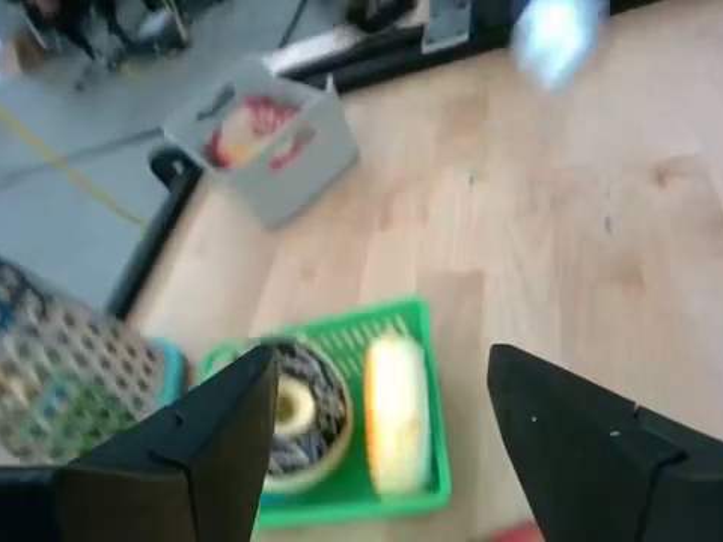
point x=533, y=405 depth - 3 inches
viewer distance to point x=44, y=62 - 187 inches
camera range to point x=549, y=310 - 12 inches
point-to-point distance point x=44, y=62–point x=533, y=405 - 239 inches
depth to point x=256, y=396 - 3 inches
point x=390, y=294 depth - 14 inches
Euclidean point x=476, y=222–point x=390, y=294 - 3 inches
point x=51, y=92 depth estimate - 182 inches
